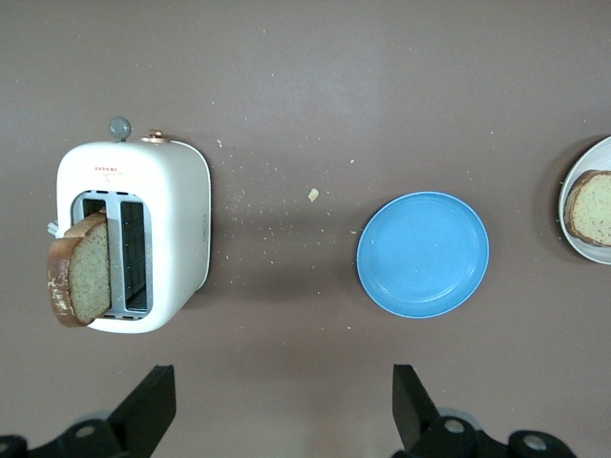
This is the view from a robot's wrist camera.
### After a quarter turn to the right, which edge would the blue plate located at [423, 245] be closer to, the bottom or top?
bottom

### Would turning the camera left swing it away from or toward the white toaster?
toward

